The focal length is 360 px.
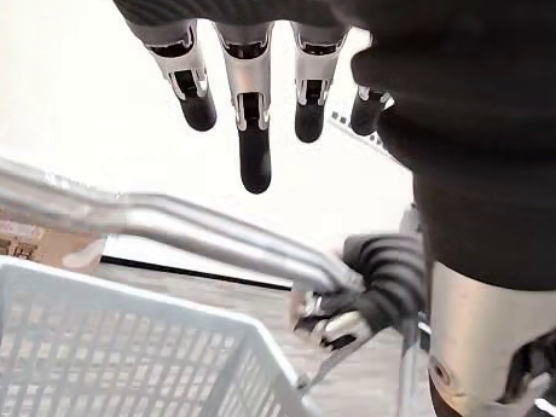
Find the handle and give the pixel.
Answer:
(137, 214)

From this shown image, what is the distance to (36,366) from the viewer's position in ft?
1.068

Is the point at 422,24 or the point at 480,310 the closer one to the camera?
the point at 422,24

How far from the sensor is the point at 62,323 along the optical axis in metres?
0.325

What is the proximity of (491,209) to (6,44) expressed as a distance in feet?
4.234

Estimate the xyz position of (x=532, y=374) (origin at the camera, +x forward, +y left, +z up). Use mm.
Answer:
(132, -97, -63)

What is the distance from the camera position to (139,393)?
1.193 feet

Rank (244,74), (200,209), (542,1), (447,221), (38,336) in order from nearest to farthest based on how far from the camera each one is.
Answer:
(542,1), (447,221), (244,74), (200,209), (38,336)

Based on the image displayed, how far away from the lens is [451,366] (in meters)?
0.143

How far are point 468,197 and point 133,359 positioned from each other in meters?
0.361

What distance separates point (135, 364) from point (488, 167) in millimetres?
374

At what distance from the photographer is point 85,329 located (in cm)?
33.3

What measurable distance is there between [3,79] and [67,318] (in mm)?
1006

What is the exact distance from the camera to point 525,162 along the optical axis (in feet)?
0.209

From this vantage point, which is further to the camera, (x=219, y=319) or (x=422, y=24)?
(x=219, y=319)

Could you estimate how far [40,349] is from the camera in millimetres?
323

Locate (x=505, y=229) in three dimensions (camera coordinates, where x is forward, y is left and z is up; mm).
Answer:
(85, -54, -5)

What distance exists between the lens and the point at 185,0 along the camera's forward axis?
3.06 inches
